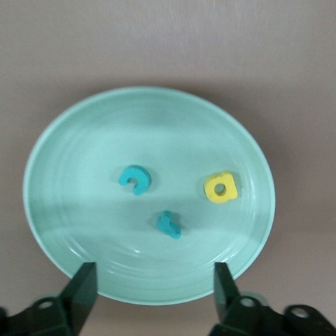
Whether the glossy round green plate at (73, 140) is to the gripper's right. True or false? False
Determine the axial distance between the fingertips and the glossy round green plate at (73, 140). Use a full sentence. The forward offset of the glossy round green plate at (73, 140) from the gripper's fingertips along the tool axis is 51 millimeters.
